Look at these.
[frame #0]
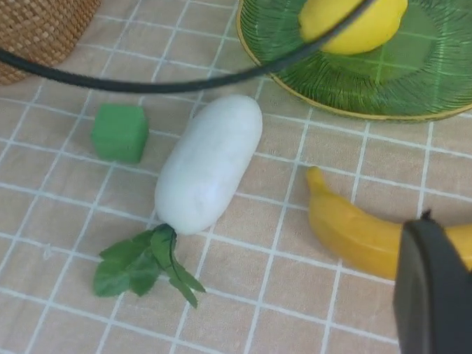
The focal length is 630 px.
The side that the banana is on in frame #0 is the right.
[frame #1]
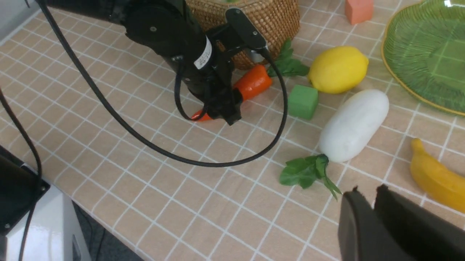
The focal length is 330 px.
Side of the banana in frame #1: right.
